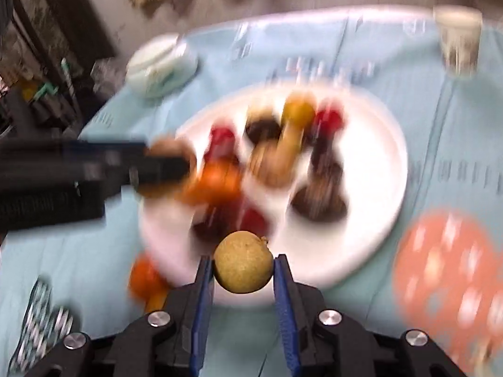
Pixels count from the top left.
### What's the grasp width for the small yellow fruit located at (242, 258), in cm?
Looks like 2.4 cm.

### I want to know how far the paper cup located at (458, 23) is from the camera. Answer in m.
I'd estimate 0.230 m.

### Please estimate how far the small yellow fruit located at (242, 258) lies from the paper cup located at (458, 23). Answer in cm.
Straight line: 36.4 cm.

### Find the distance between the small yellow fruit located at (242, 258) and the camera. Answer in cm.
Maybe 11.5 cm.

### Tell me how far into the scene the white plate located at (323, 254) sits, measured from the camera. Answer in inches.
8.2 in from the camera.

